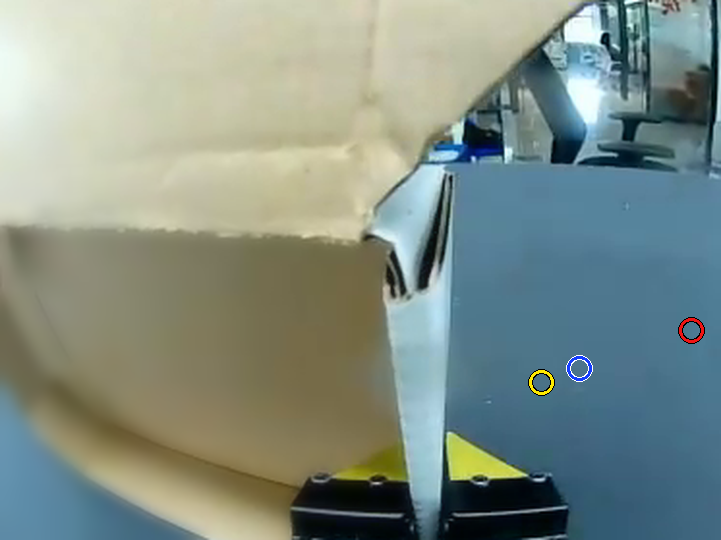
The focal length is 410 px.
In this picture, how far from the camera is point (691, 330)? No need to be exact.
18 cm
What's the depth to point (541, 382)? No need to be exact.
18 cm
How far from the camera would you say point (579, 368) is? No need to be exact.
18 cm
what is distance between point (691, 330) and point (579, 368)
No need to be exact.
8 cm
